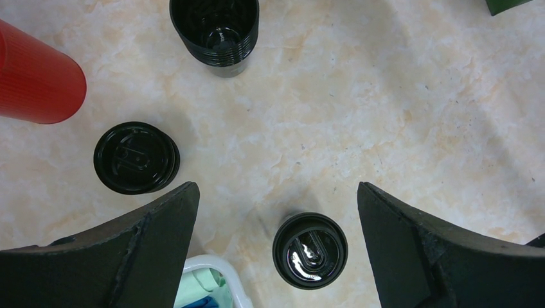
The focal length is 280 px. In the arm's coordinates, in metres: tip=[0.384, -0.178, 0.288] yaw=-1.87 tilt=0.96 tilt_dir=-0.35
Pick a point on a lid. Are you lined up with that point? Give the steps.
Lid: pixel (309, 245)
Spot straight below the gripper: (264, 182)
Error right in the image ≈ 0.048 m
Error up in the image ≈ -0.069 m
Image right, in the arm's axes = (cos(yaw), sin(yaw)) = (cos(-1.87), sin(-1.87)) = (-0.295, -0.956)
Image up, in the arm's axes = (-sin(yaw), cos(yaw)) = (0.956, -0.295)
Move = error right × image right + error up × image up = 0.048 × (-0.295, -0.956) + (-0.069) × (0.956, -0.295) = (-0.080, -0.026) m
New position = tip + move = (0.384, -0.178) + (-0.080, -0.026) = (0.304, -0.204) m
Length of the move = √((-0.080)² + (-0.026)²) = 0.084 m
Lined up (within 0.02 m)? 0.084 ≥ 0.02, so no
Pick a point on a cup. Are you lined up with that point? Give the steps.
Cup: pixel (216, 24)
Spot straight below the gripper: (264, 182)
Error right in the image ≈ -0.065 m
Error up in the image ≈ 0.204 m
Image right, in the arm's axes = (cos(yaw), sin(yaw)) = (cos(-1.87), sin(-1.87)) = (-0.295, -0.956)
Image up, in the arm's axes = (-sin(yaw), cos(yaw)) = (0.956, -0.295)
Move = error right × image right + error up × image up = -0.065 × (-0.295, -0.956) + 0.204 × (0.956, -0.295) = (0.214, 0.002) m
New position = tip + move = (0.384, -0.178) + (0.214, 0.002) = (0.598, -0.176) m
Length of the move = √(0.214² + 0.002²) = 0.214 m
Lined up (within 0.02 m)? 0.214 ≥ 0.02, so no
